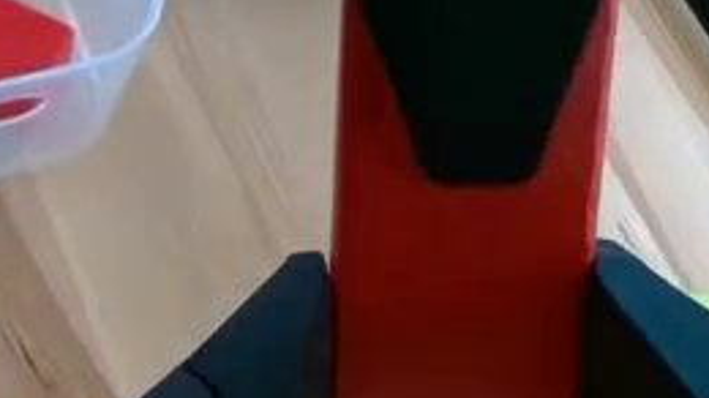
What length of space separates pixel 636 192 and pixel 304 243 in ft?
0.505

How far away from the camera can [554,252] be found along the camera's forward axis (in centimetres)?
9.0

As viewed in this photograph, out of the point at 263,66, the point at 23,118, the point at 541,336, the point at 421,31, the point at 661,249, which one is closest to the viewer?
the point at 421,31

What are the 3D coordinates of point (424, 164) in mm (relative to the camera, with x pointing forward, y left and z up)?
(83, -7, 3)

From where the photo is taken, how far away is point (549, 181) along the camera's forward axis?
88 millimetres

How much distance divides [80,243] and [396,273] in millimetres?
230

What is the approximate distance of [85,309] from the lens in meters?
0.293

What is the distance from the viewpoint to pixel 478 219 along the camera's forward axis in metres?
0.089

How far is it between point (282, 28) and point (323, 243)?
93mm

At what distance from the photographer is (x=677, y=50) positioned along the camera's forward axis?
0.424m

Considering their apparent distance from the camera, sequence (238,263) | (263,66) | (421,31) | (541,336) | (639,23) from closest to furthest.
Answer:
(421,31), (541,336), (238,263), (263,66), (639,23)

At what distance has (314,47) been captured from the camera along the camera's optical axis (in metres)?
0.359

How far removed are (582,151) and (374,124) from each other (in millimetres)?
20

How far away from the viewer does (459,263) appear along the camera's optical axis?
90 mm

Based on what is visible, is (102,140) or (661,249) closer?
(102,140)

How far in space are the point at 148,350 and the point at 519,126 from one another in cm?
23.8

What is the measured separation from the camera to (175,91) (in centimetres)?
33.2

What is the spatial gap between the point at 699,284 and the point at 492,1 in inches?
13.45

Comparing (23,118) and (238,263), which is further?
(238,263)

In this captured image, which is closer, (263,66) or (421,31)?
(421,31)

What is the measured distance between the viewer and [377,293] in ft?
0.298

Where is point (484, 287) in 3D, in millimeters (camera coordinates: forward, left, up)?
(91, -13, -9)

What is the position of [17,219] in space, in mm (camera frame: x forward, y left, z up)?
(296, 112, -7)
